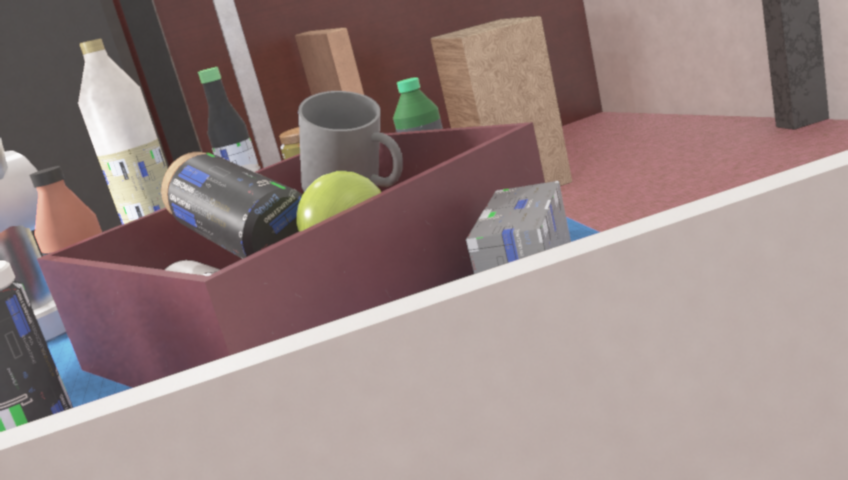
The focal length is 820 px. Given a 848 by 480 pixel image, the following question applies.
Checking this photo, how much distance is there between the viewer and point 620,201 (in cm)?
290.8

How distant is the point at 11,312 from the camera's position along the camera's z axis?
0.62 metres

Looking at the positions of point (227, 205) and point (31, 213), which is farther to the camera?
point (31, 213)

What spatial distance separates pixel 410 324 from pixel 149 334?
348 millimetres

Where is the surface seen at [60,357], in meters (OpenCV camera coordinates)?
(-0.383, 0.124, 0.861)

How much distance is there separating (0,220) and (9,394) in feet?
1.12

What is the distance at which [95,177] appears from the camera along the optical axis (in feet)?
7.58

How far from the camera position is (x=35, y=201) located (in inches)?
36.41

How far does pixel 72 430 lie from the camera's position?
360 millimetres

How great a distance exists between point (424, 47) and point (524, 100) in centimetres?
95.1

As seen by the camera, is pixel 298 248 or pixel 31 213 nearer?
pixel 298 248

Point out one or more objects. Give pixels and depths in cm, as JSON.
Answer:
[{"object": "mug", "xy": [343, 144], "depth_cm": 86.1}, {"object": "bottle", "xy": [121, 134], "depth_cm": 116.3}]

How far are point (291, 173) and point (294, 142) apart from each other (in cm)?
31.0

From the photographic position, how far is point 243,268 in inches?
23.14

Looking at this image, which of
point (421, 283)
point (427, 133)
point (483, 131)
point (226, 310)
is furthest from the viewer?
point (427, 133)

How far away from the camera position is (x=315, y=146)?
2.851 feet

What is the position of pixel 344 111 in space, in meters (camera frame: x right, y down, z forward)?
(-0.091, -0.147, 0.932)

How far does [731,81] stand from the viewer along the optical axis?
363.8cm
